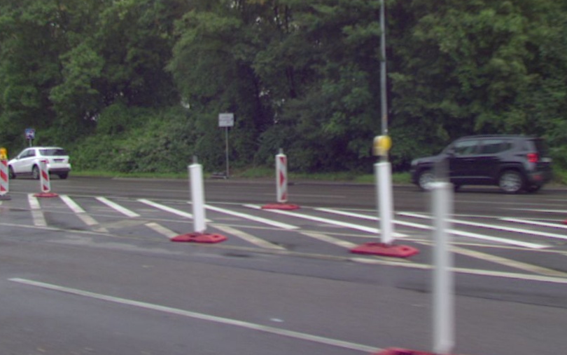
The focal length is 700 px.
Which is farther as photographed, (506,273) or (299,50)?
(299,50)

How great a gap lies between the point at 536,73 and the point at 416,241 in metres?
18.2

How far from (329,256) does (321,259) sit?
292 mm

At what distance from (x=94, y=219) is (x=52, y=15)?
3180cm

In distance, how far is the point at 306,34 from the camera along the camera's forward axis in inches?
1148

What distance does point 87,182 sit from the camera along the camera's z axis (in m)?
39.6

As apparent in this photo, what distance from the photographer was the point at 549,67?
24716 mm

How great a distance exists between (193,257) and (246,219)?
457 cm

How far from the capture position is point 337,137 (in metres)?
27.3

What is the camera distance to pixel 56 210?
18783 mm

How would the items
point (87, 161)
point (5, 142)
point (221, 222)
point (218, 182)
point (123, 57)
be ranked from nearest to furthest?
point (221, 222), point (218, 182), point (87, 161), point (123, 57), point (5, 142)

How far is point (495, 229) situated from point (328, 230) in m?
2.80

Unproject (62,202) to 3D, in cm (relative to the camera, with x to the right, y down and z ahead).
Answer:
(-711, 77, 2214)

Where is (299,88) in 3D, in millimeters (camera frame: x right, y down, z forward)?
(807, -4499, 36219)

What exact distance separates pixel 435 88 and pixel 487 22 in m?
3.13

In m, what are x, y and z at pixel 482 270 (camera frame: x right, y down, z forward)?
(2.43, 1.10, 8.76)

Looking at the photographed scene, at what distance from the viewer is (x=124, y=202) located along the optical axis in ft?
68.7

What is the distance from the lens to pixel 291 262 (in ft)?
31.2

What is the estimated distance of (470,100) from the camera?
25643 millimetres

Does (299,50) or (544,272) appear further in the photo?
(299,50)

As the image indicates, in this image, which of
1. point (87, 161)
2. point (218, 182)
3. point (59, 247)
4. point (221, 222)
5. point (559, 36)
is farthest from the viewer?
point (87, 161)

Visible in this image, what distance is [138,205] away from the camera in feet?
65.1

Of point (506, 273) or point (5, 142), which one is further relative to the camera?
point (5, 142)
